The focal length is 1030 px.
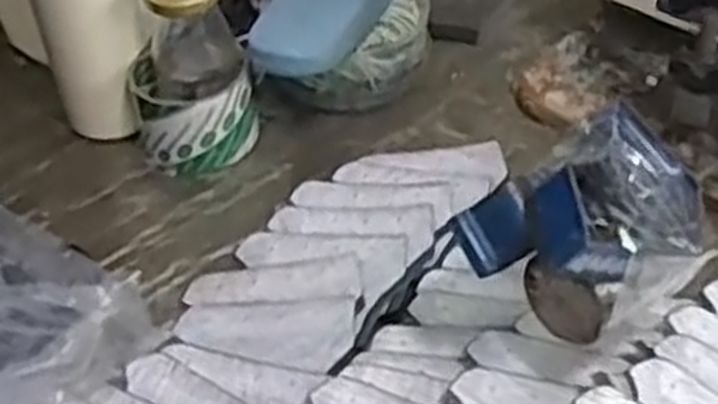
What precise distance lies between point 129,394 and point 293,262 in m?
0.124

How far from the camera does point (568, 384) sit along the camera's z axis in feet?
1.753

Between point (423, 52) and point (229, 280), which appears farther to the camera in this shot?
point (423, 52)

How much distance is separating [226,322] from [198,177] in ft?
0.457

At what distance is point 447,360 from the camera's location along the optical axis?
56.6 cm

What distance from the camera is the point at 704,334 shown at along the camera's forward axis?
1.813 feet

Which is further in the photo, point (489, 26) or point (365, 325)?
point (489, 26)

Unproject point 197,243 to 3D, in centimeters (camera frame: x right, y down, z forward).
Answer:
(-10.3, 2.6, 66.2)

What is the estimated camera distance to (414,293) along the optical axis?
60.3cm

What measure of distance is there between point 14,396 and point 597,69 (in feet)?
1.457

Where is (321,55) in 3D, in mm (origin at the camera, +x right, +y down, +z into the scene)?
(-24, -95, 668)

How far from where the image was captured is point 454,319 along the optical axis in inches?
23.03

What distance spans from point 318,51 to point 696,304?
0.922ft

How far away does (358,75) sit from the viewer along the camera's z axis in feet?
2.396

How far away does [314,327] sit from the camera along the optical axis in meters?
0.589

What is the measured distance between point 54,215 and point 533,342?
33.5 cm

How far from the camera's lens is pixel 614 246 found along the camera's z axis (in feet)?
1.486

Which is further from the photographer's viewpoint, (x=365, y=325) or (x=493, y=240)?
(x=365, y=325)

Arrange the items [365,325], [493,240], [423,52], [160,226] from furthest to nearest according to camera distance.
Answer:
1. [423,52]
2. [160,226]
3. [365,325]
4. [493,240]

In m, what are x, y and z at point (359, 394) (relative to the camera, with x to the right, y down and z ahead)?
(0.001, 0.101, 0.546)

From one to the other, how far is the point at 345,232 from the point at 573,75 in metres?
0.214

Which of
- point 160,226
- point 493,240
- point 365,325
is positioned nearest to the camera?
point 493,240

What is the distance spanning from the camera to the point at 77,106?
715 mm
